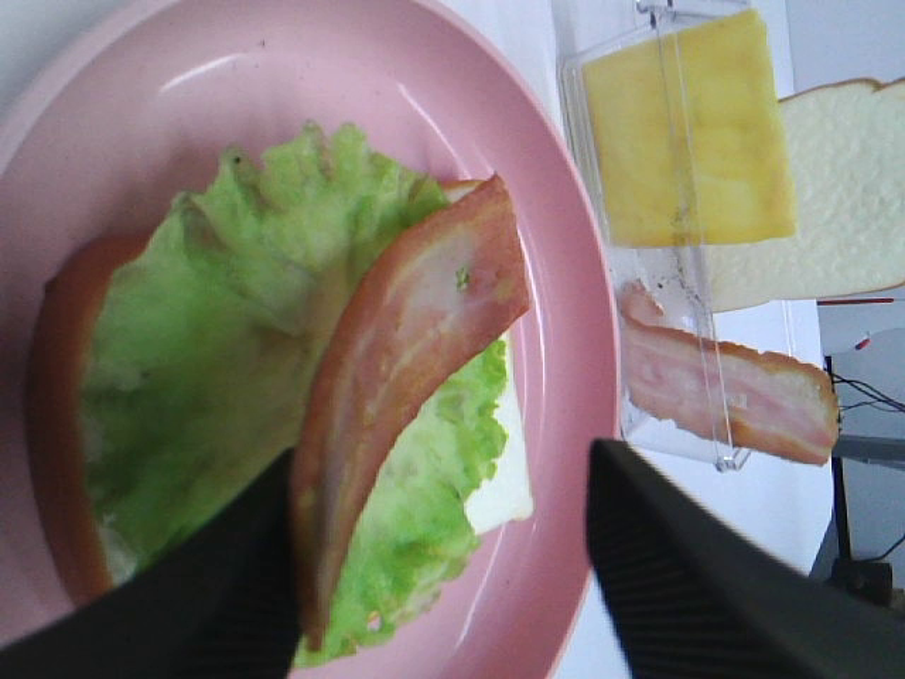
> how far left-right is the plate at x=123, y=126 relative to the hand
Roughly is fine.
Left 6 centimetres
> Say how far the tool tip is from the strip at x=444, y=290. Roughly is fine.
7 centimetres
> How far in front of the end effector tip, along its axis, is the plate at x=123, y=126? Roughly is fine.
4 centimetres
